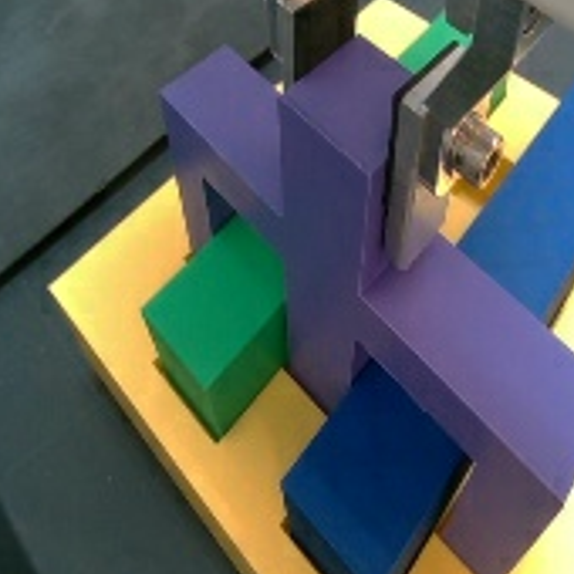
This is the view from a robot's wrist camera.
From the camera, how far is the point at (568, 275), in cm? approx. 18.4 cm
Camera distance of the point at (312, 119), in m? approx. 0.127 m
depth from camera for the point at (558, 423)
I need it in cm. approx. 12.5 cm
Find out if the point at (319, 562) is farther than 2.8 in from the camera yes
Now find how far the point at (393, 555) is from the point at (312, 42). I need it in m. approx. 0.106 m
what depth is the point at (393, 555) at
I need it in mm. approx. 145 mm
